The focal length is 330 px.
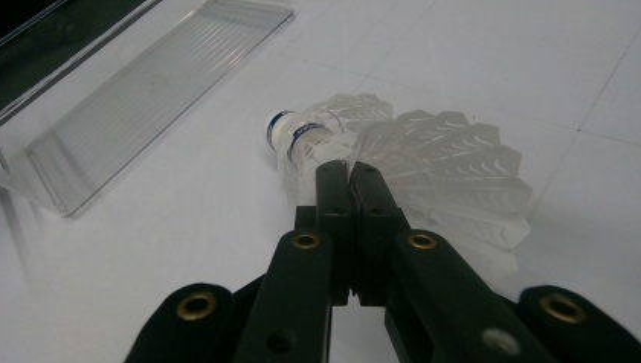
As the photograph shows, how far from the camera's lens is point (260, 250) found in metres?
0.170

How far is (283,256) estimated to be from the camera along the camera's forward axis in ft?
0.222

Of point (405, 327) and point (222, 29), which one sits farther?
point (222, 29)

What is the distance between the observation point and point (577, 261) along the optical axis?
12.2 centimetres

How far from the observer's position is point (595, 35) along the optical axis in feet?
0.586

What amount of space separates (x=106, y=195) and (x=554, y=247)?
0.270 meters

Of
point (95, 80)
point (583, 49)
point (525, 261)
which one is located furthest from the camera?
point (95, 80)

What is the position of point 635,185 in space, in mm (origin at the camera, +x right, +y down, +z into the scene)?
(124, 2, 130)

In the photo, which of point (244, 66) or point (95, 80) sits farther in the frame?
point (95, 80)

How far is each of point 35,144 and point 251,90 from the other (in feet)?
0.786

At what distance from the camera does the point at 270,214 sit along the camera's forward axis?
0.181 metres

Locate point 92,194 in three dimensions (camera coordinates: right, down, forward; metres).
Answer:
(-0.169, 0.010, 0.243)

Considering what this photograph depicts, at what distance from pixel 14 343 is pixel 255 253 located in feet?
0.505

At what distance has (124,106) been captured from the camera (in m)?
0.306

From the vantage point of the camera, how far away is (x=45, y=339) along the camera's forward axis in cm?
18.3

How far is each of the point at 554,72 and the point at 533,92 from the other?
1.7cm

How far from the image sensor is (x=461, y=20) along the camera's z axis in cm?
22.2
